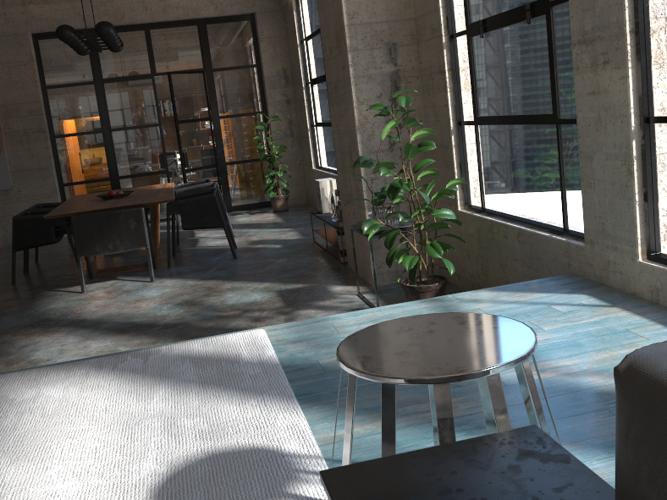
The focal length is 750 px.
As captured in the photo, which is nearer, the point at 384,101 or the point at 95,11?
the point at 384,101

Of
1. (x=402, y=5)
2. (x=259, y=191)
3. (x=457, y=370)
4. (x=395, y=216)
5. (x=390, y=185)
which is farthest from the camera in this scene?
(x=259, y=191)

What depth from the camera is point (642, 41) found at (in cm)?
325

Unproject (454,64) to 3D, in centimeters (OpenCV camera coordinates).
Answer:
(88, -134, 540)

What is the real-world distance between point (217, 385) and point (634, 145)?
2.11 m

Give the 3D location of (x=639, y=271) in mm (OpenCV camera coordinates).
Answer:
(1410, 101, 3452)

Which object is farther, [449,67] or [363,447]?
[449,67]

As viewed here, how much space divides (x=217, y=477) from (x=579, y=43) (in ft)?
8.80

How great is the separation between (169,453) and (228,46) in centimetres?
1040

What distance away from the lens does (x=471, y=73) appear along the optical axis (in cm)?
512

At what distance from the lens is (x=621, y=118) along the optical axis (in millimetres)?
3392

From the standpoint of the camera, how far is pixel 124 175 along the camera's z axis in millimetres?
11948

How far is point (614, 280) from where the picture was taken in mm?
3665

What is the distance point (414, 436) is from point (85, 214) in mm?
6468

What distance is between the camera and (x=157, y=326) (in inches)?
227

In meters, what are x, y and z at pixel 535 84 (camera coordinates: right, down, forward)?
(1.16, -0.95, 4.28)

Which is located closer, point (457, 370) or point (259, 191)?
point (457, 370)

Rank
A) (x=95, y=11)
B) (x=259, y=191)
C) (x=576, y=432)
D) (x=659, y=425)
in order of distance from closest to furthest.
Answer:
(x=659, y=425), (x=576, y=432), (x=95, y=11), (x=259, y=191)

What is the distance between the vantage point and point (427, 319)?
1.87 meters

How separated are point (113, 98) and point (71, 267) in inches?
153

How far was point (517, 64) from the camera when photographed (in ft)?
14.6

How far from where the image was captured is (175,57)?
465 inches

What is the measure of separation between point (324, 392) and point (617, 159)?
180 cm
